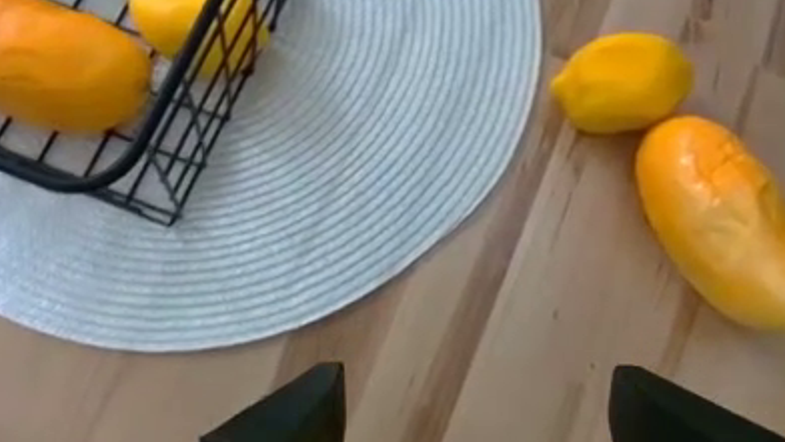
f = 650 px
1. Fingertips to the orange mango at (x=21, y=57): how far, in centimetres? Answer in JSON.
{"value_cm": 28}
